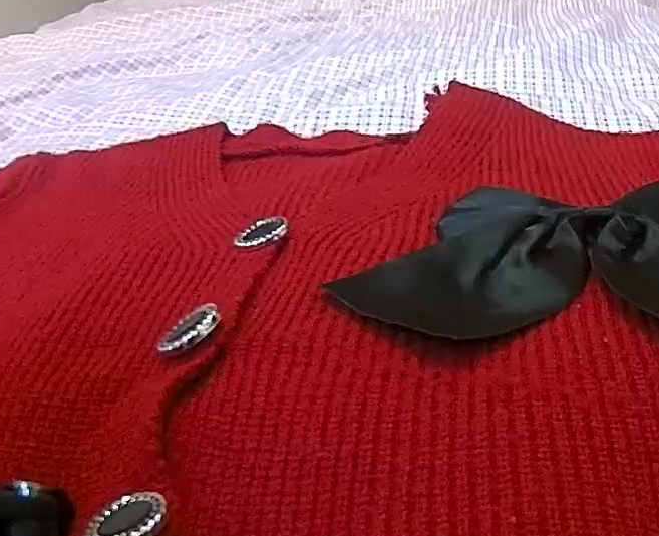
Point 594,356 and point 487,276: distance? I need it in centimeters. -> approximately 5.0 cm
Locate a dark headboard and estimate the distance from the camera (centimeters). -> I can't spot any dark headboard.
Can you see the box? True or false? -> false
Locate a black satin bow and estimate the distance from the camera (centimeters). -> 516,275, 22.5 cm
